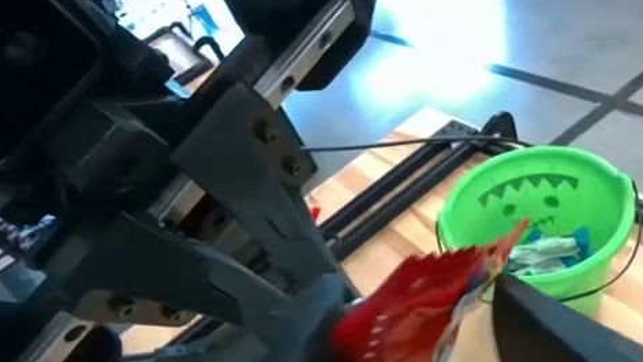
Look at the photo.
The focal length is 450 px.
The green bucket at (541, 227) lies ahead of the gripper tips, along the gripper axis, by 36.4 cm.
Lining my fingers up with the green bucket at (541, 227) takes a sideways move of 16.0 cm to the right.
